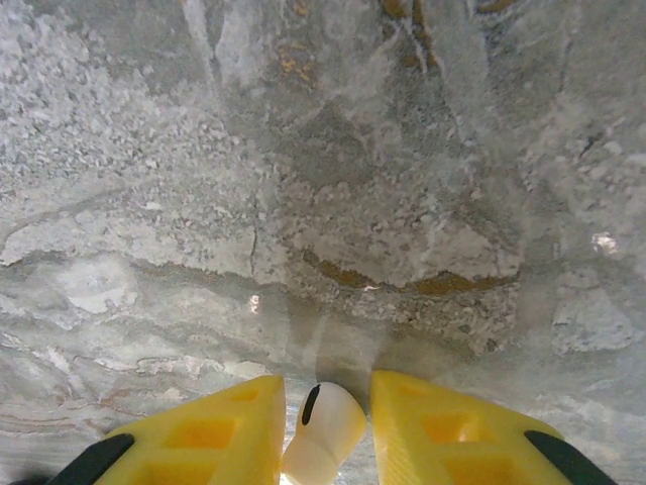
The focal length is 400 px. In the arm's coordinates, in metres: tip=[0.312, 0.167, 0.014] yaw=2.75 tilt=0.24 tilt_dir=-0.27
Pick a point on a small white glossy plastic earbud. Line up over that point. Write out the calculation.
Small white glossy plastic earbud: pixel (333, 423)
Where the gripper would land: (328, 392)
Offset right in the picture ≈ 0.003 m
Offset up in the picture ≈ -0.001 m
Picture right, in the arm's axes = (cos(yaw), sin(yaw)) = (cos(2.75), sin(2.75)) = (-0.924, 0.382)
Picture up, in the arm's axes = (-sin(yaw), cos(yaw)) = (-0.382, -0.924)
Move = offset right × picture right + offset up × picture up = 0.003 × (-0.924, 0.382) + (-0.001) × (-0.382, -0.924) = (-0.002, 0.002) m
Target = tip + move = (0.312, 0.167) + (-0.002, 0.002) = (0.310, 0.169) m
Length of the move = √((-0.002)² + 0.002²) = 0.003 m
Lined up already (within 0.02 m)? 0.003 < 0.02, so yes
